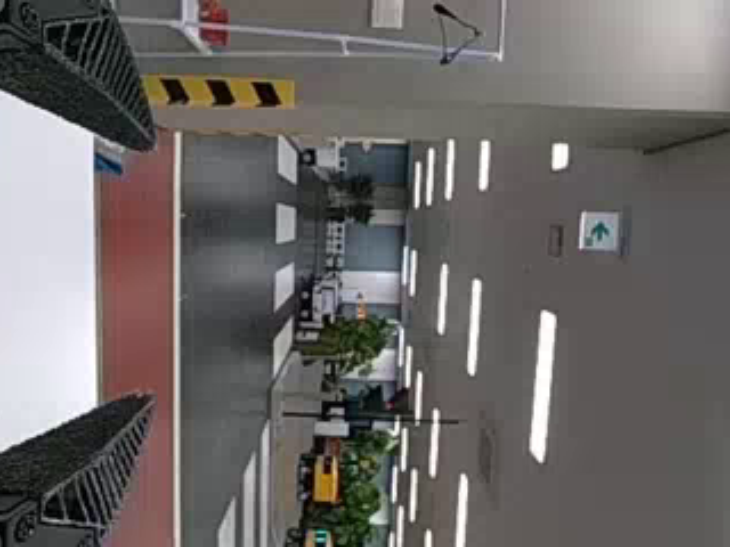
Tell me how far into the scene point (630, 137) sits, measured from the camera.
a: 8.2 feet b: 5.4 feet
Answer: a: 8.2 feet
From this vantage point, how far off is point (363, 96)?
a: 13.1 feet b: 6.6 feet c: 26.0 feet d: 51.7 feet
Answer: b: 6.6 feet
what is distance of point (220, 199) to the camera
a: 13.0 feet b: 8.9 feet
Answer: a: 13.0 feet
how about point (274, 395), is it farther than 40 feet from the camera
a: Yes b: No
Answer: b: No
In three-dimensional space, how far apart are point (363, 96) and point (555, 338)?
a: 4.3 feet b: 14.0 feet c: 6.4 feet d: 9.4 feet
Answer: d: 9.4 feet
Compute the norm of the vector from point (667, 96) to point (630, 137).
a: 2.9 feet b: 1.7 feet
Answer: b: 1.7 feet
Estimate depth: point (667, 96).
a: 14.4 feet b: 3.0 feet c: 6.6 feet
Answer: c: 6.6 feet
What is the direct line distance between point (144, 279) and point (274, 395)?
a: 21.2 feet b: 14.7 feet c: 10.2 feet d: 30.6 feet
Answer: b: 14.7 feet
